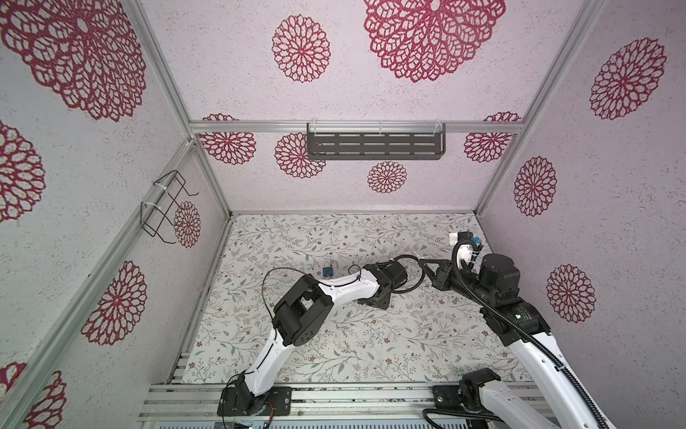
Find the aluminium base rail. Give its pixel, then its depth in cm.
(350, 403), 76.7 cm
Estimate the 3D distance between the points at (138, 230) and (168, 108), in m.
0.442
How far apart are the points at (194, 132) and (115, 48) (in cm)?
30.7
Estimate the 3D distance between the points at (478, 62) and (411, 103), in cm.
21.8
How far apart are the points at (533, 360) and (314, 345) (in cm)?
59.4
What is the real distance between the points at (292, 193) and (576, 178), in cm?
100.5
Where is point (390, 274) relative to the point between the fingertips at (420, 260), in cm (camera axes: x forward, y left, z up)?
5.9, 6.9, -4.4
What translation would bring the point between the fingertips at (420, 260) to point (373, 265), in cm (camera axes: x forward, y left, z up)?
2.1, 12.2, -1.4
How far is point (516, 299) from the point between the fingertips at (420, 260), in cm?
23.0
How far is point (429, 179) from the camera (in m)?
1.160
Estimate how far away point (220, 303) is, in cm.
94.9
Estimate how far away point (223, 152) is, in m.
1.037
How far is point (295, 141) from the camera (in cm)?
101.3
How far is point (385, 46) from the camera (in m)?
0.778
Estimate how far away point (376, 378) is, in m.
0.797
